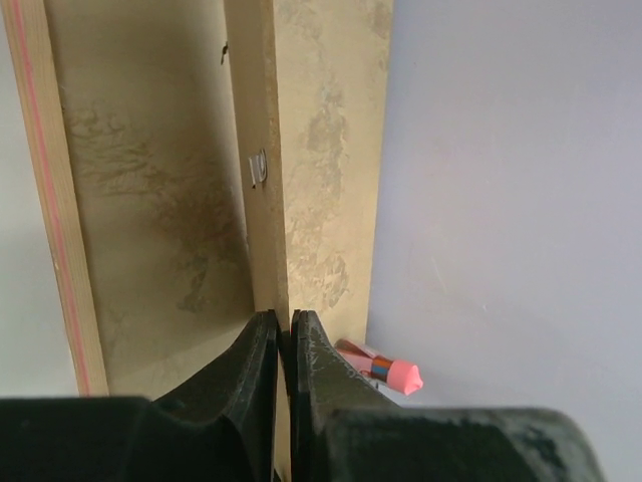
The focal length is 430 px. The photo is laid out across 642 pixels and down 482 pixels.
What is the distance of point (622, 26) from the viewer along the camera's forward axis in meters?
0.50

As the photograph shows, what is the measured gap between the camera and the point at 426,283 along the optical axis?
0.69 meters

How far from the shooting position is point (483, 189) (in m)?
0.62

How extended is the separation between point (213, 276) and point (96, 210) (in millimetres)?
135

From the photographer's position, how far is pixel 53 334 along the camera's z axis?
301 mm

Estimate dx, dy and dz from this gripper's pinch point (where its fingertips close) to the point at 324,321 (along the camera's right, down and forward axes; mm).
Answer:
(15, 88, 460)

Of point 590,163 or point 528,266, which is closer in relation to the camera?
point 590,163

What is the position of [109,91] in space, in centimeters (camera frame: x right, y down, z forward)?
(-15.1, -10.6, 30.3)

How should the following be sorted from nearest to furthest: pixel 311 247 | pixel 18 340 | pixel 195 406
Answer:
pixel 195 406 < pixel 18 340 < pixel 311 247

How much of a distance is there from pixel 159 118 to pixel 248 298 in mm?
210

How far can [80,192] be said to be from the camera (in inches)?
11.79

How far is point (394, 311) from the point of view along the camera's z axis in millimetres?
735

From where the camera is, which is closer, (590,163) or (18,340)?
(18,340)

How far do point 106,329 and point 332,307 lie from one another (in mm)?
341

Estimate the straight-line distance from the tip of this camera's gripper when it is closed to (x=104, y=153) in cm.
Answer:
23.5

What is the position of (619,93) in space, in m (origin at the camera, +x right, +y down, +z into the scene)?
(0.349, -0.172, 0.509)

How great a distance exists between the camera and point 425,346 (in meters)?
0.71

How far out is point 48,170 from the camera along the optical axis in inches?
10.81

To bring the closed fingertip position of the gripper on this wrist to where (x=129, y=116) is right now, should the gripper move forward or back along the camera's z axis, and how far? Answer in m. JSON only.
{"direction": "forward", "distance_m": 0.171}

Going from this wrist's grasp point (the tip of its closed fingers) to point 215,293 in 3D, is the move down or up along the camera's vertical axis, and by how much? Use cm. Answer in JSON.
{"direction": "down", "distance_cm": 2.6}

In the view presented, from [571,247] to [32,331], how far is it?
595 mm

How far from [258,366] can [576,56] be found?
594 mm

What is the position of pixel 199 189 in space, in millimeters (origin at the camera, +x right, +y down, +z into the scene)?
(-110, -46, 384)

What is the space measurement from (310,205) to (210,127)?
180 mm

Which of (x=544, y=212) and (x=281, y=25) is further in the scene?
(x=544, y=212)

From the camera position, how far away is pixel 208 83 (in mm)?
370

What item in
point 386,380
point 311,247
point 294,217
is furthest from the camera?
point 386,380
